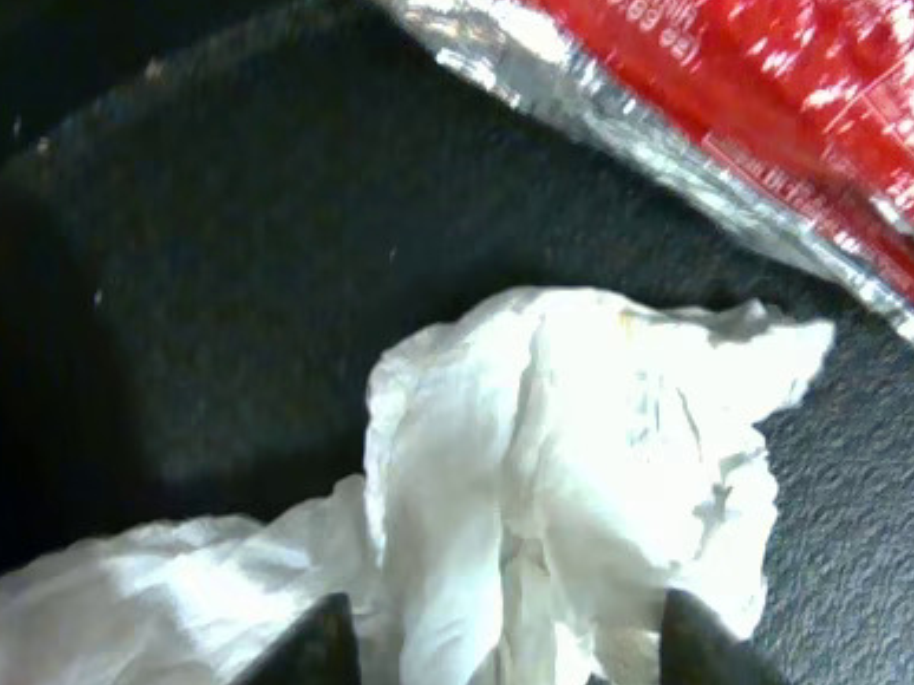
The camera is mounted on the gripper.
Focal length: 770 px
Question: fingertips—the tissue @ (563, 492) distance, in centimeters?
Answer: 1.9 centimeters.

